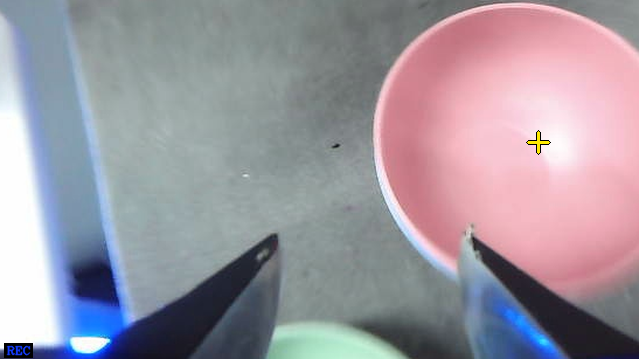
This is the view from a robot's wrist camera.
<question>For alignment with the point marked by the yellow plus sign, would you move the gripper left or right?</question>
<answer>right</answer>
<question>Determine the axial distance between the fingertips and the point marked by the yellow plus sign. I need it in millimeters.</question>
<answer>about 196 mm</answer>
